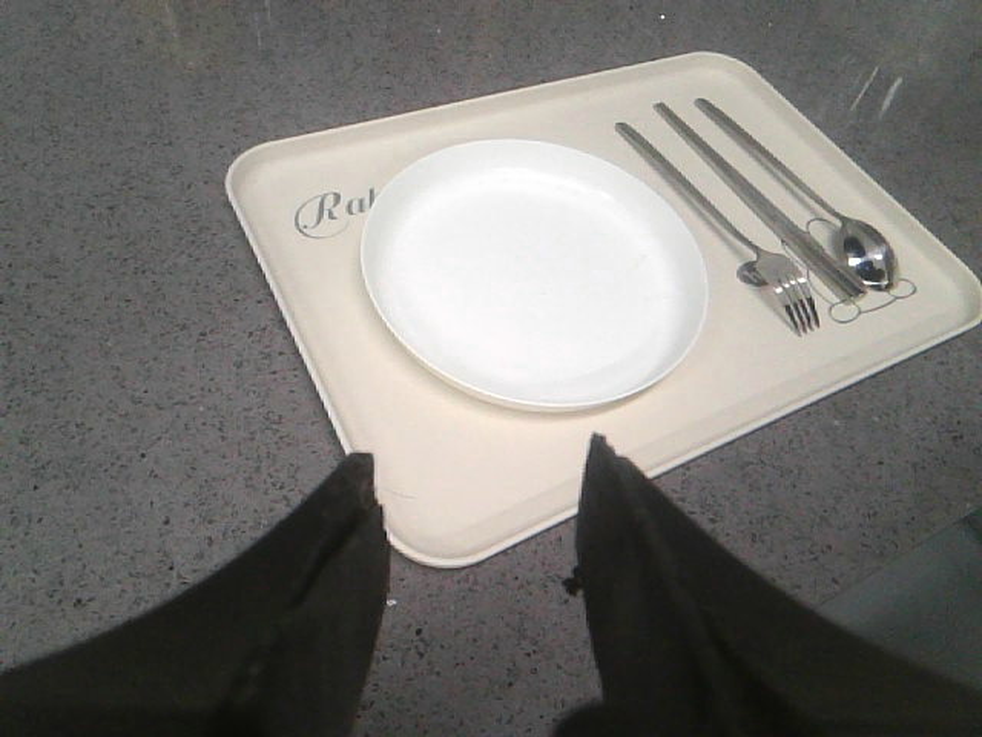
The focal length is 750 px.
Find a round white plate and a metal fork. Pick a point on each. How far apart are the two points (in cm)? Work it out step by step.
Round white plate: pixel (533, 269), depth ≈ 40.8 cm
Metal fork: pixel (763, 266), depth ≈ 42.9 cm
Difference in the image plane ≈ 13.2 cm
Depth difference = 42.9 - 40.8 = 2.1 cm
Distance = √(difference in the image plane² + depth difference²) = √(13.2² + 2.1²) = 13.4 cm
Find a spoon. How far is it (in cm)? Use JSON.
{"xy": [861, 251], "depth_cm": 44.8}
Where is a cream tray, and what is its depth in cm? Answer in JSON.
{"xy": [461, 476], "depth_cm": 33.4}
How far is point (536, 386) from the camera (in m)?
0.363
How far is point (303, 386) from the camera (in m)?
0.352
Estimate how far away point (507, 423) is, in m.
0.353
